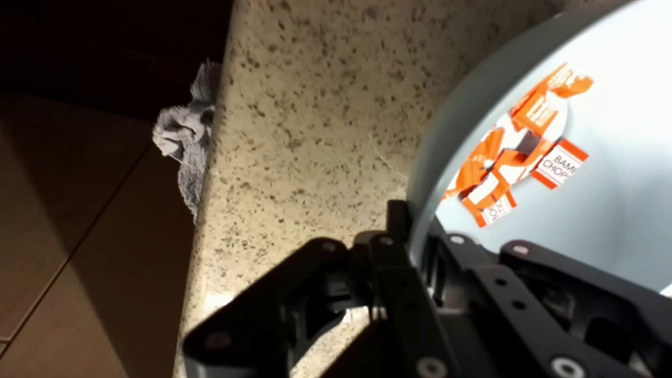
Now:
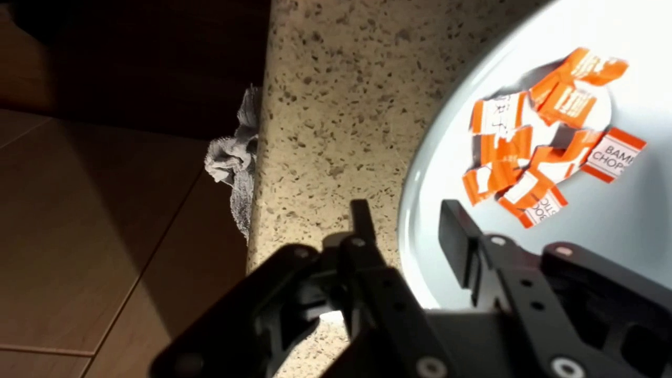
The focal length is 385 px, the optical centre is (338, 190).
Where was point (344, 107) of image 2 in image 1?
[307, 79]
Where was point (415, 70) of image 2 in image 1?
[379, 48]
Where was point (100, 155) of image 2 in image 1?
[28, 127]
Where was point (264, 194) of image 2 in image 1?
[218, 163]
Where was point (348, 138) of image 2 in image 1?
[308, 111]
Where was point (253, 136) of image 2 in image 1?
[208, 107]
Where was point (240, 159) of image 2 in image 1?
[192, 131]
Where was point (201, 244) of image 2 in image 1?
[140, 227]
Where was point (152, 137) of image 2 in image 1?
[90, 113]
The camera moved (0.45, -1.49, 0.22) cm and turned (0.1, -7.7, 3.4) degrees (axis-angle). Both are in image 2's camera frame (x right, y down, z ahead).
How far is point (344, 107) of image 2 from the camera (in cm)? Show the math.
Same point in image 1: (307, 79)
Lens distortion: small
Without the rotation = (307, 79) rotated by (-0.1, 7.7, -3.4) degrees = (352, 81)
Shift in y = 81 − 107 = -26 px
Pixels from centre = 81 − 190 = -109 px
Depth = (focal length × move down − pixels from centre × move ahead) / shift = (385 × (-1.49) − (-109) × 0.22) / (-26) = (-573.65 − (-23.98)) / (-26) = -549.67 / (-26) = 21.1 cm
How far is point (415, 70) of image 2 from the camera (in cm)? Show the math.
Same point in image 1: (379, 48)
Lens distortion: small
Without the rotation = (379, 48) rotated by (-0.1, 7.7, -3.4) degrees = (424, 42)
Shift in y = 42 − 70 = -28 px
Pixels from centre = 42 − 190 = -148 px
Depth = (focal length × move down − pixels from centre × move ahead) / shift = (385 × (-1.49) − (-148) × 0.22) / (-28) = (-573.65 − (-32.56)) / (-28) = -541.09 / (-28) = 19.3 cm
